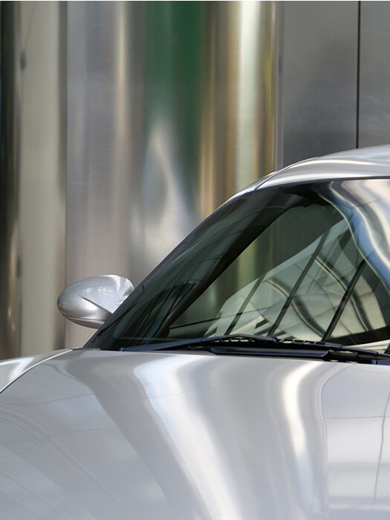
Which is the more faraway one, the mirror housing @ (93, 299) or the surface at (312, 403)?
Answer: mirror housing @ (93, 299)
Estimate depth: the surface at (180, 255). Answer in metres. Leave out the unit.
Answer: 2.84
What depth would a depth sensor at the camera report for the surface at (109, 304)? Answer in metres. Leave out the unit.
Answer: 2.90
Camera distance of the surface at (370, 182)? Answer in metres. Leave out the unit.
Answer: 2.69
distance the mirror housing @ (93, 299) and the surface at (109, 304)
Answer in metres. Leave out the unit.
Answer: 0.04
